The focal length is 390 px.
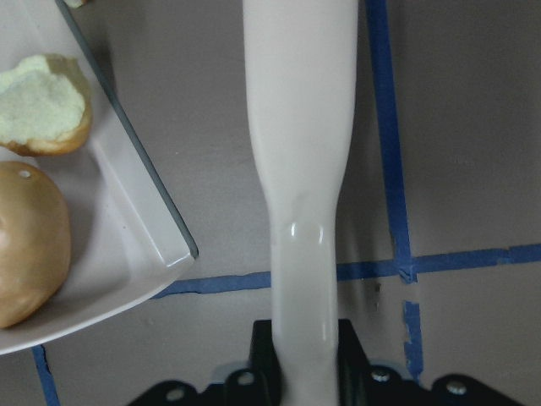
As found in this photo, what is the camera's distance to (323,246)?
5.38 inches

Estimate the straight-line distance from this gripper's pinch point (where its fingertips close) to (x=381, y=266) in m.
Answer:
0.084

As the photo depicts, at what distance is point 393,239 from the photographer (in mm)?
221

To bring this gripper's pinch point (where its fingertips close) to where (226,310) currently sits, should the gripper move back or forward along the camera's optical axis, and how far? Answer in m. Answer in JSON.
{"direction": "forward", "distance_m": 0.080}

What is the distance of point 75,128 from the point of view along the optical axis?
18.8 cm

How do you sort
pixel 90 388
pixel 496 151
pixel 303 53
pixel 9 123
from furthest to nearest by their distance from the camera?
1. pixel 90 388
2. pixel 496 151
3. pixel 9 123
4. pixel 303 53

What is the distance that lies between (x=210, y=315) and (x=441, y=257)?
14.0 centimetres

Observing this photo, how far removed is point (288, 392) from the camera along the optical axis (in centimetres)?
13.3

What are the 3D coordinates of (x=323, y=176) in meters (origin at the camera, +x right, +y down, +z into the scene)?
(0.018, -0.009, 0.138)

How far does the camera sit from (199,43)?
8.39 inches

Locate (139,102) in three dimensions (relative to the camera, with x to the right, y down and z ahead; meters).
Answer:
(-0.075, -0.057, 0.223)

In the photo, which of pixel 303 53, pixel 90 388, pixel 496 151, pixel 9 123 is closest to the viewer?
pixel 303 53

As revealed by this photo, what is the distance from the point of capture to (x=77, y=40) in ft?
0.721

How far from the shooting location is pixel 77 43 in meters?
0.220

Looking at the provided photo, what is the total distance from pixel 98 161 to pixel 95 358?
130 mm

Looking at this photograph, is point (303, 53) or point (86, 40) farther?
point (86, 40)

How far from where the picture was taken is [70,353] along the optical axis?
0.848 feet

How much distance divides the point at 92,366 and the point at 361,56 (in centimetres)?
25.3

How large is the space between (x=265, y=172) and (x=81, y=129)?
10.6cm

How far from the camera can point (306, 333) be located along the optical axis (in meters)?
0.133

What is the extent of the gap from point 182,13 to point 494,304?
0.773 feet

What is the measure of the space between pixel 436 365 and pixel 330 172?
0.161 m

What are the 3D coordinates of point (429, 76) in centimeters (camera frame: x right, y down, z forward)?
(8.1, -6.5, 20.3)

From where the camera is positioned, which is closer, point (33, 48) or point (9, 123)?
point (9, 123)

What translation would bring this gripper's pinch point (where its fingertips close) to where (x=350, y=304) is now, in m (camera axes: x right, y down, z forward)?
(0.034, 0.002, 0.070)

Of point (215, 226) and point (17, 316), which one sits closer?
point (17, 316)

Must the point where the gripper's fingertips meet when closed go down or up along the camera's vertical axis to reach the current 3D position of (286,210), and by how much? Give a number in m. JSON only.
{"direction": "up", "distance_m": 0.055}
